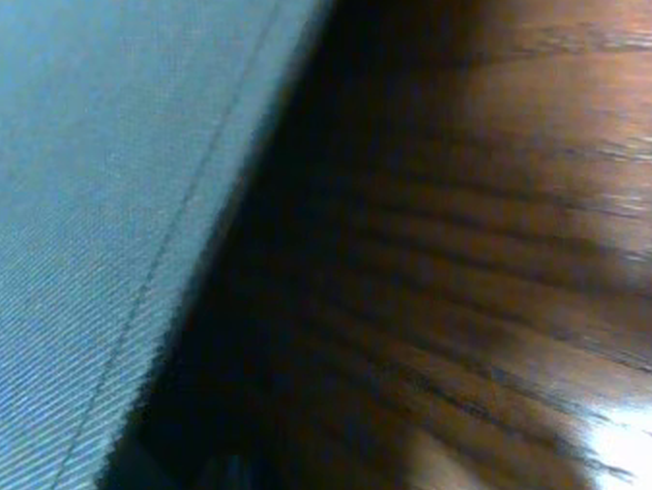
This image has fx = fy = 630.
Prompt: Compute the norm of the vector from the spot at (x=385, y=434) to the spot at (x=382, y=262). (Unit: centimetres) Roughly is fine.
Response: That's roughly 3cm.

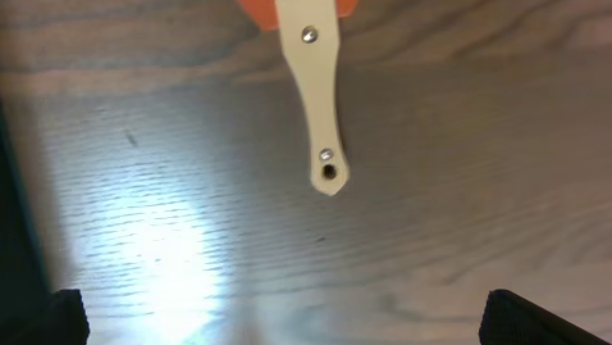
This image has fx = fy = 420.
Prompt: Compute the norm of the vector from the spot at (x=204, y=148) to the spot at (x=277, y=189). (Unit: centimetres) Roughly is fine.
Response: That's roughly 6cm.

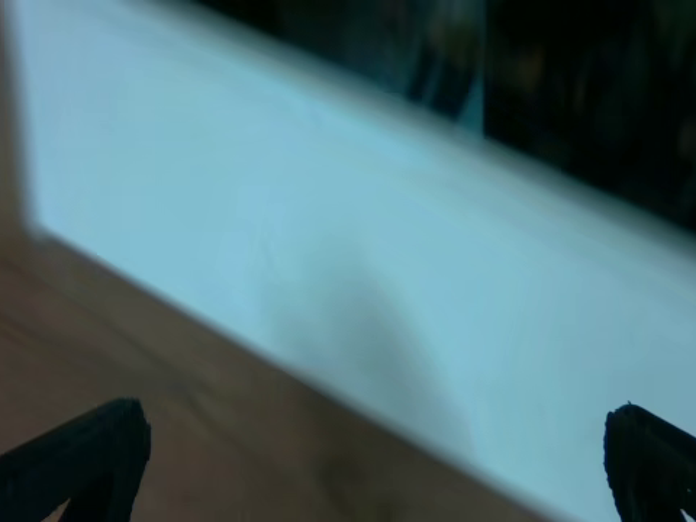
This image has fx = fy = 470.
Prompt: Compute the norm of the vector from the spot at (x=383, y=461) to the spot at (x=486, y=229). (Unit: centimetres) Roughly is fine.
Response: That's roughly 34cm.

